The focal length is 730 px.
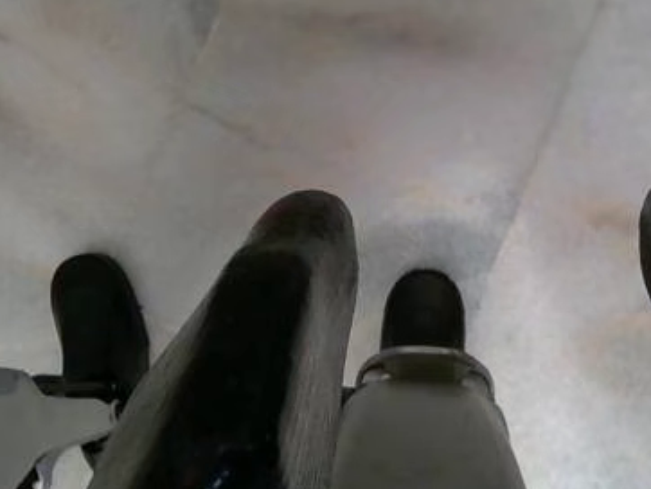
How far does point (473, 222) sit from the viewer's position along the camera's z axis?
0.637m

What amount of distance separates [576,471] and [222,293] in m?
0.628

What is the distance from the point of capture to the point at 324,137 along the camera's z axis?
0.649m

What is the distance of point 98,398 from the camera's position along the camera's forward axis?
1.989 ft

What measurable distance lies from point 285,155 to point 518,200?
21.3 centimetres

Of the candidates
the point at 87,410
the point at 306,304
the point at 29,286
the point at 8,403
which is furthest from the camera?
the point at 29,286

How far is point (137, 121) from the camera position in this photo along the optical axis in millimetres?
673

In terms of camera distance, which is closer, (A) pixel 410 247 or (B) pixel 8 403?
(B) pixel 8 403

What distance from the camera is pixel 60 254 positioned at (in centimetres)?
69.2

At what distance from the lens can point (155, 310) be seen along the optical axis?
0.681m

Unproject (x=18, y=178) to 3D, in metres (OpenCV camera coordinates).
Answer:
(-0.273, -0.061, 0.690)

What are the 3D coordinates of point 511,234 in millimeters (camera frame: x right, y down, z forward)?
(165, -8, 632)

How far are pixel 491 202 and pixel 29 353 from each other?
1.413ft

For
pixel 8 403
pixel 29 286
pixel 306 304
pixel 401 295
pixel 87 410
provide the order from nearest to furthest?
pixel 306 304, pixel 8 403, pixel 87 410, pixel 401 295, pixel 29 286

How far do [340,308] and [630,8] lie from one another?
627mm

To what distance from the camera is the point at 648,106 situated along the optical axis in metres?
0.611

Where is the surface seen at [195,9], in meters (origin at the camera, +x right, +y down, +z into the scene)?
(-0.118, -0.213, 0.660)

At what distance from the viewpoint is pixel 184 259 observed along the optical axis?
677 millimetres

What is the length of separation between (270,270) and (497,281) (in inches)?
22.94

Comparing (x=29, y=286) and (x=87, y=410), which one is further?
(x=29, y=286)

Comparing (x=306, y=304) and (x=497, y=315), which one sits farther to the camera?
(x=497, y=315)

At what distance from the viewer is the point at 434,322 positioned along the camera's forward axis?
0.602m

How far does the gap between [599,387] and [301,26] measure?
0.414 metres
